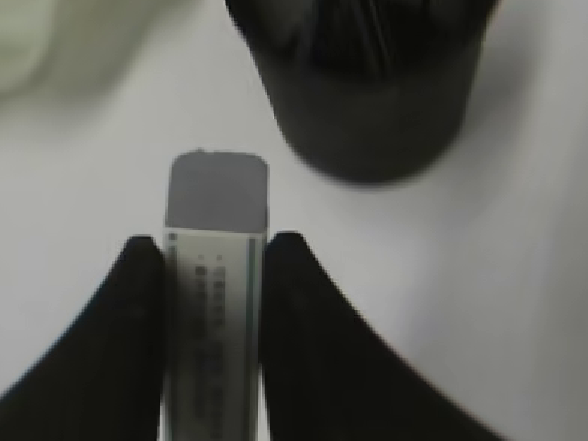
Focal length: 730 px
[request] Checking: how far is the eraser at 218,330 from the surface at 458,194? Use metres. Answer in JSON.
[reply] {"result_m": 0.182}
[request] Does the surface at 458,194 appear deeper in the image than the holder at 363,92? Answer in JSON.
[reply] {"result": true}
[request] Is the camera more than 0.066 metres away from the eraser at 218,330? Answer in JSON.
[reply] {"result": true}
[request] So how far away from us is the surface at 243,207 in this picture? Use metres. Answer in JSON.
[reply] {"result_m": 0.115}
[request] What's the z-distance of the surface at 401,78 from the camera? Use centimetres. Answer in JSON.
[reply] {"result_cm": 21.1}
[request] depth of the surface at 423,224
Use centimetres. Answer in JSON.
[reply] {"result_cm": 28.2}
